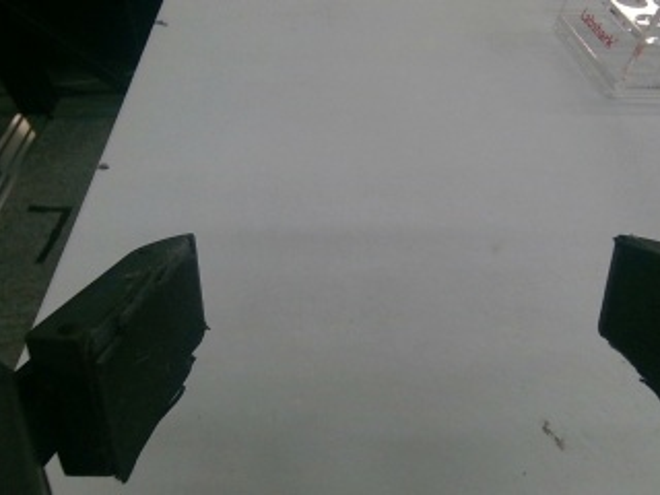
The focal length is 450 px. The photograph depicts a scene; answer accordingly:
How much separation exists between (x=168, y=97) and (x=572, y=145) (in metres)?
0.194

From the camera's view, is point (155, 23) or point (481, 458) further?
point (155, 23)

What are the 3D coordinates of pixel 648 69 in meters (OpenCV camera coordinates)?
(0.175, -0.098, 0.234)

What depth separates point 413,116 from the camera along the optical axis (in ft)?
0.705

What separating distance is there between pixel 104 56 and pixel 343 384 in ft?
4.527

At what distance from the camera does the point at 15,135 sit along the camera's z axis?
3.999ft

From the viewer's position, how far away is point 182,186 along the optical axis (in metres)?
0.182

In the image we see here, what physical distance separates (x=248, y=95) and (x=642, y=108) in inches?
8.04

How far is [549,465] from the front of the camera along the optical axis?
0.118 m

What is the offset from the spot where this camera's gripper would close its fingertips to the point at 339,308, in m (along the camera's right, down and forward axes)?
(-0.013, 0.018, 0.037)

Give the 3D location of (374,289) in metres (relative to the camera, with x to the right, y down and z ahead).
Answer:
(0.015, 0.014, 0.153)

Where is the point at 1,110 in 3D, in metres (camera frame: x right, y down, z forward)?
(-0.904, -0.379, 1.277)

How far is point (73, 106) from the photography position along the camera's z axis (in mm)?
1314

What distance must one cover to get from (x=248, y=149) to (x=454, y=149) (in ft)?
0.301

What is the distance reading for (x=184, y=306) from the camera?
0.085 m

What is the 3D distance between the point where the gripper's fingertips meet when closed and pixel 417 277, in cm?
4.8

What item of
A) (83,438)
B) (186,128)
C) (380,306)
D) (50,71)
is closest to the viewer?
(83,438)

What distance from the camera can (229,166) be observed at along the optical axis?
19.0 centimetres

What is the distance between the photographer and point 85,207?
17.5 cm

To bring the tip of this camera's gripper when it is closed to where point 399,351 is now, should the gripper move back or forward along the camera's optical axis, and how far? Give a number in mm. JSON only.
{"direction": "forward", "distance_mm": 27}

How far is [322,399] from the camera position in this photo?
0.423 feet

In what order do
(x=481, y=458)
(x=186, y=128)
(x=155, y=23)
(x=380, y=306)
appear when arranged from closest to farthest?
(x=481, y=458) → (x=380, y=306) → (x=186, y=128) → (x=155, y=23)

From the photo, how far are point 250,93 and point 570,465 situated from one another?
0.201 meters

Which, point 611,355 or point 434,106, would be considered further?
point 434,106

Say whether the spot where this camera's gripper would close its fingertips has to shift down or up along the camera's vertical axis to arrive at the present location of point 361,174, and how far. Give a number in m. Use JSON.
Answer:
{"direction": "up", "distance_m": 0.033}
